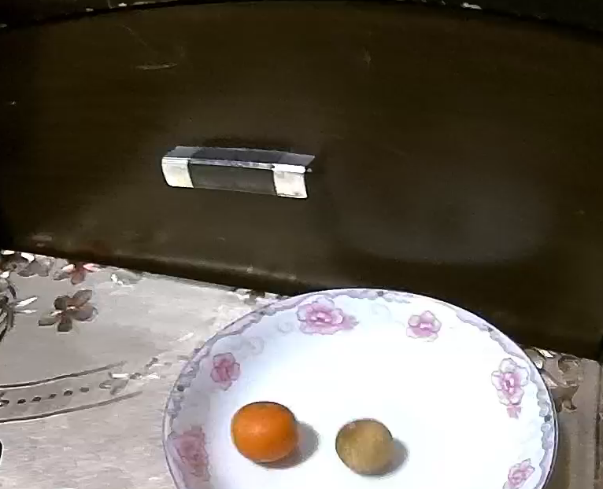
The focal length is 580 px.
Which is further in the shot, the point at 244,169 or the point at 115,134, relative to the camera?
the point at 115,134

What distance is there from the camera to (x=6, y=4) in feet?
1.084

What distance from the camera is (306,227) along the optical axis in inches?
13.66

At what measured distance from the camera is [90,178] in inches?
15.23

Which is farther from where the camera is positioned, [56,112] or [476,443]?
[56,112]

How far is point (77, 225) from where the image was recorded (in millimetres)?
413

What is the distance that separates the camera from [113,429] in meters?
0.289

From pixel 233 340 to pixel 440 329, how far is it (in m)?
0.111

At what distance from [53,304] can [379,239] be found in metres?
0.229

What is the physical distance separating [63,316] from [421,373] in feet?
0.788

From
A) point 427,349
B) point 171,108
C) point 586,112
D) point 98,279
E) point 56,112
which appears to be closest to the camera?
point 586,112

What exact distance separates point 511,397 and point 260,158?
0.182 meters

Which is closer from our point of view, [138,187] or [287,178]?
[287,178]

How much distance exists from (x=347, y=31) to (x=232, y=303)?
184 millimetres

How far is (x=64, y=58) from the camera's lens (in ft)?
1.123

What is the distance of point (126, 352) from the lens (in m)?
0.342

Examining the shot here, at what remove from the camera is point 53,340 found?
356 mm

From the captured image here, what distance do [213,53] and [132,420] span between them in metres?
0.205

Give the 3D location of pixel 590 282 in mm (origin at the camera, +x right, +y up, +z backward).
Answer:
(159, -14, -295)

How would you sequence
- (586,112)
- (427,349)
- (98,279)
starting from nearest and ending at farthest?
(586,112) → (427,349) → (98,279)

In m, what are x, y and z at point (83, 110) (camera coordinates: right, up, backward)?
(-0.140, 0.093, -0.358)

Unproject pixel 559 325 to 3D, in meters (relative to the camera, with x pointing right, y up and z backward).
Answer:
(0.149, -0.042, -0.314)

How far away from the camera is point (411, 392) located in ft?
0.955
